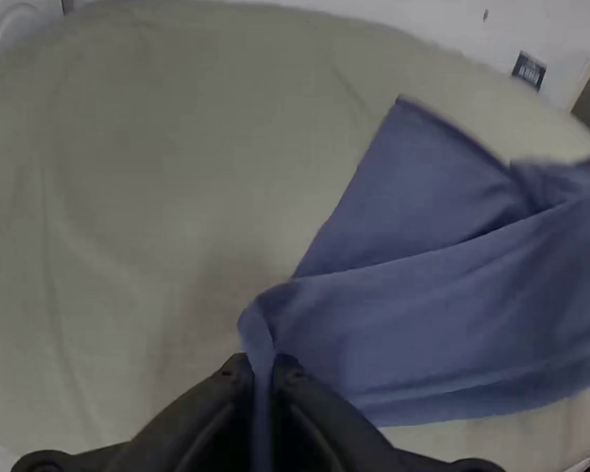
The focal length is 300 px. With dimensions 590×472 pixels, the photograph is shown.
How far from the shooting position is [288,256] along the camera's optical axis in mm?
221

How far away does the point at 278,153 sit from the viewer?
11.24 inches

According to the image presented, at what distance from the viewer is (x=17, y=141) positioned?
0.789ft

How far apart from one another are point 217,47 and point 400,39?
60.8 centimetres

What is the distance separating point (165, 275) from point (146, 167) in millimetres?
116

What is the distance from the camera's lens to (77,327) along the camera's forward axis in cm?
15.7

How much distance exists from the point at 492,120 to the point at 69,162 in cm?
68.3

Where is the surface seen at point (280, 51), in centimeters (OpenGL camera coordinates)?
(-2.0, 32.2, -45.7)

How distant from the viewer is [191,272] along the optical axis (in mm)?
199

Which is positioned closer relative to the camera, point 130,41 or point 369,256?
point 369,256

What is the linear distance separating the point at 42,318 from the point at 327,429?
0.203 metres

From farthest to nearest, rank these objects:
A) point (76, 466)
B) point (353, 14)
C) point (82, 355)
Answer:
point (353, 14) → point (82, 355) → point (76, 466)

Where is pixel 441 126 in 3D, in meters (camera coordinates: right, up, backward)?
(0.207, 0.150, -0.368)

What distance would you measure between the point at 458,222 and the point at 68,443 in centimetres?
35.5

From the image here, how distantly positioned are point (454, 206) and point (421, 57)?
1.937 feet

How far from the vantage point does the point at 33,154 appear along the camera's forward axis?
0.767 feet

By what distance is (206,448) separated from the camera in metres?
0.060

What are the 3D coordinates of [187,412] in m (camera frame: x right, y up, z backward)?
(-0.028, -0.049, -0.069)

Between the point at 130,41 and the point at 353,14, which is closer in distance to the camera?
the point at 130,41

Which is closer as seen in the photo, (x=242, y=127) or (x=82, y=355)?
(x=82, y=355)

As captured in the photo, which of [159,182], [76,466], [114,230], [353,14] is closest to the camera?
[76,466]

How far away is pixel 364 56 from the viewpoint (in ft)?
1.722

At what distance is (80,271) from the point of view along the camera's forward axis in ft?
0.589
